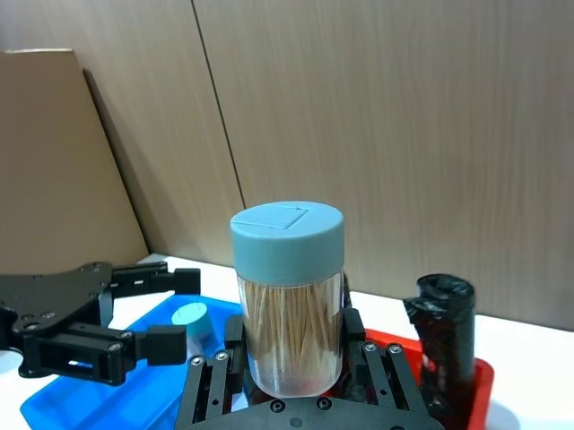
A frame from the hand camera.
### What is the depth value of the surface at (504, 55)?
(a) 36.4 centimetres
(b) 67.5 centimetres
a

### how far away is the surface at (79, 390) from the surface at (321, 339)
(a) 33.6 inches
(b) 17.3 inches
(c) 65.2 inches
b

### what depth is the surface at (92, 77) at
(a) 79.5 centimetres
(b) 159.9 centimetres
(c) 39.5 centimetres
a

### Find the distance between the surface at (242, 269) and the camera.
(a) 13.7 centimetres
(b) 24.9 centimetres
a

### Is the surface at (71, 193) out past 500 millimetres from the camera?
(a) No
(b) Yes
b

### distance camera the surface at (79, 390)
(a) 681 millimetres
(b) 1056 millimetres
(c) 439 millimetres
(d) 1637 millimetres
c

